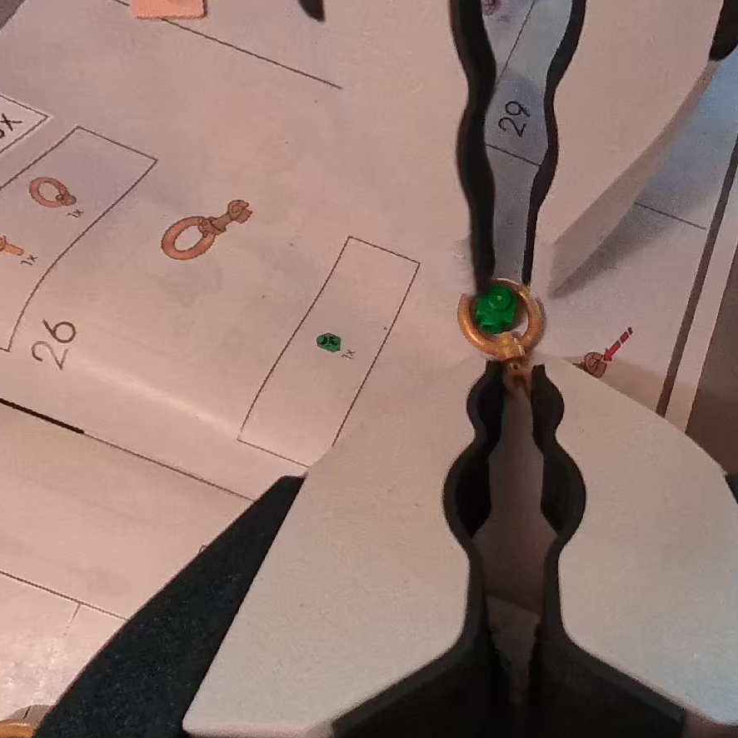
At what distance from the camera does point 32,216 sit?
164 mm

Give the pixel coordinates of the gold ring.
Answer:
(499, 324)

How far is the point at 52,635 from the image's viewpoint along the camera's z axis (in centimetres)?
13.5

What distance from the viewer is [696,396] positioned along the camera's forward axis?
0.140 m

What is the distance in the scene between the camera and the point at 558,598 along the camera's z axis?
0.072 metres

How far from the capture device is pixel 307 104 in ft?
0.560

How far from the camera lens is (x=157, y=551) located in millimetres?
139

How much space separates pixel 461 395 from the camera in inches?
4.43
